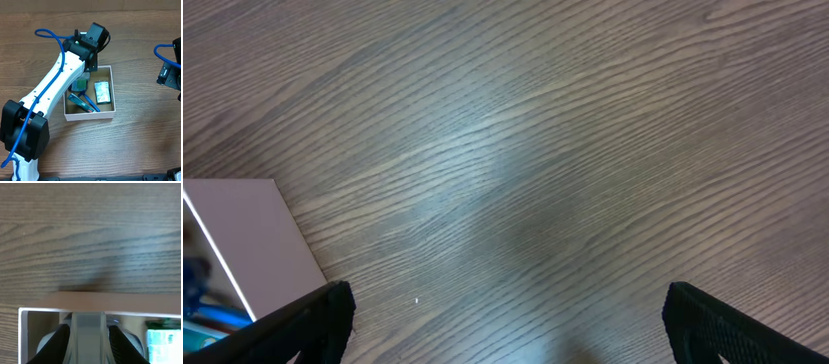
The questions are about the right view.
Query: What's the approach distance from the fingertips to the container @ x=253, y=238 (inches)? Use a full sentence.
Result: Measured along the approach axis, the fingertips are short of the container @ x=253, y=238 by 6.1 in.
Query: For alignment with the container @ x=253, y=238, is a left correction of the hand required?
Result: yes
